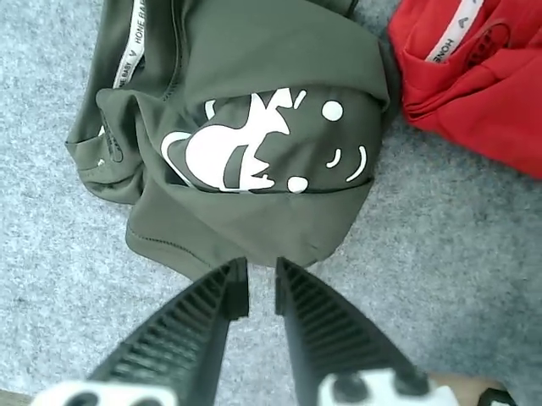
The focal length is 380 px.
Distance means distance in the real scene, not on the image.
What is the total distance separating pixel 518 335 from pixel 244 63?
228 millimetres

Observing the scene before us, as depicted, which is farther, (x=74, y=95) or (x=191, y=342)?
(x=74, y=95)

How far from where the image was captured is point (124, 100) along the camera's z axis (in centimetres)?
20.4

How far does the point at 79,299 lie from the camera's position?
0.278 m

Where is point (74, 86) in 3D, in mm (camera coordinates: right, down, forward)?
(-129, -77, 253)

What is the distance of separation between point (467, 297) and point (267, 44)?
0.189 m

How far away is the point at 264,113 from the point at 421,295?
14.8 cm

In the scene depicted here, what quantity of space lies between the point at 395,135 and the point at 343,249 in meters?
0.076

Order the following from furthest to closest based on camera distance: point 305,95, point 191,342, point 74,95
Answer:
point 74,95
point 305,95
point 191,342

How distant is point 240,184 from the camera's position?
203mm

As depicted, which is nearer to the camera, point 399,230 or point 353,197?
point 353,197

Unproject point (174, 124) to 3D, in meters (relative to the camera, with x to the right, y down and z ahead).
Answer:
(-0.051, -0.042, 0.204)

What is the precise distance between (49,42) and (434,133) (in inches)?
9.81

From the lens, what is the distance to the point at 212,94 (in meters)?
0.203

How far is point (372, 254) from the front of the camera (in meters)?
0.239

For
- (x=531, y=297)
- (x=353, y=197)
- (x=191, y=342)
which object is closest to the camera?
(x=191, y=342)

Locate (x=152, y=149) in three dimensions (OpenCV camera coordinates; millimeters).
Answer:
(-63, -29, 206)

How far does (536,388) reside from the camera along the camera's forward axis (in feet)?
0.777

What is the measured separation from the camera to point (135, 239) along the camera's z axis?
0.801ft

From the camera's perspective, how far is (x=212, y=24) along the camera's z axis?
20.4 cm

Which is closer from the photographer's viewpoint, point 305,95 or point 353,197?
point 305,95

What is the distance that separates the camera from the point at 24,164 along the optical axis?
0.267 metres

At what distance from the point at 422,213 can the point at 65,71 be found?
0.245m
